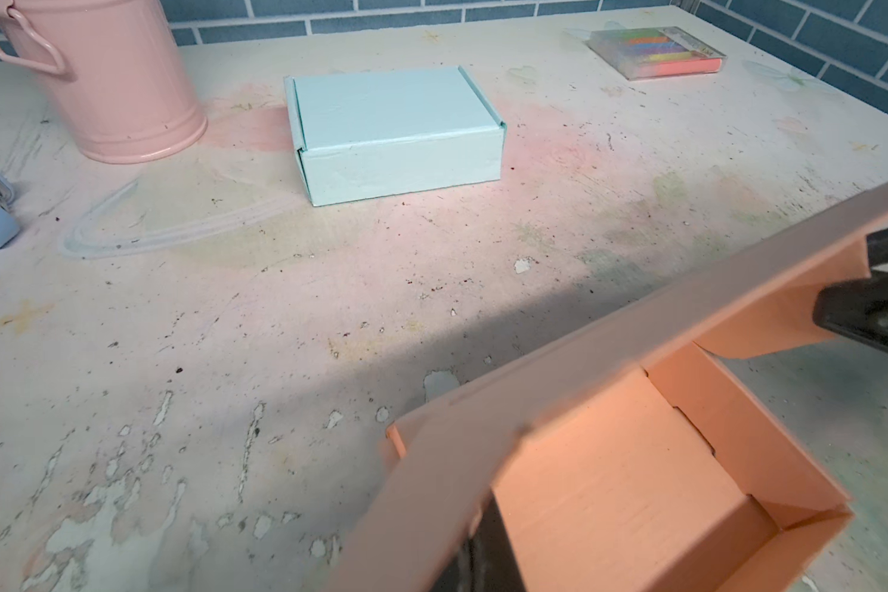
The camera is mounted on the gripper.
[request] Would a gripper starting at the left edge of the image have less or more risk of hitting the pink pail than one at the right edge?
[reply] More
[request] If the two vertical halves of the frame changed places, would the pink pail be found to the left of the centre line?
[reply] No
